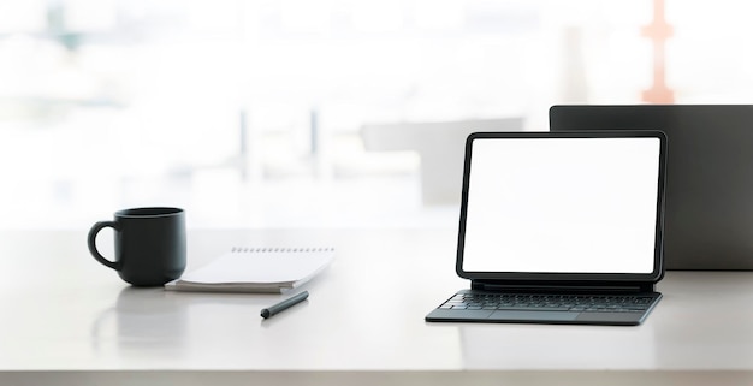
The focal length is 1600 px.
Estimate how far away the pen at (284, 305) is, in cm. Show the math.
Edge pixels: (260, 316), (309, 293)
Actual span across the view: about 6.8 cm
Span in pixels = sqrt((309 - 260)^2 + (316 - 293)^2) = 54 px
Depth = focal length * actual span / span in pixels = 1600 * 6.8 / 54 = 201.5 cm
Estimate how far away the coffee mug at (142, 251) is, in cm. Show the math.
Edge pixels: (87, 246), (186, 246)
Actual span across the view: about 13.6 cm
Span in pixels = 186 - 87 = 99 px
Depth = focal length * actual span / span in pixels = 1600 * 13.6 / 99 = 219.8 cm
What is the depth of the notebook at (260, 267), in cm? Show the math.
Edge pixels: (165, 287), (334, 250)
Actual span across the view: about 24.3 cm
Span in pixels = sqrt((334 - 165)^2 + (287 - 250)^2) = 173 px
Depth = focal length * actual span / span in pixels = 1600 * 24.3 / 173 = 224.7 cm
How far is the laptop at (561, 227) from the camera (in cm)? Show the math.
Edge pixels: (458, 227), (664, 227)
Actual span across the view: about 27.4 cm
Span in pixels = 664 - 458 = 206 px
Depth = focal length * actual span / span in pixels = 1600 * 27.4 / 206 = 212.8 cm
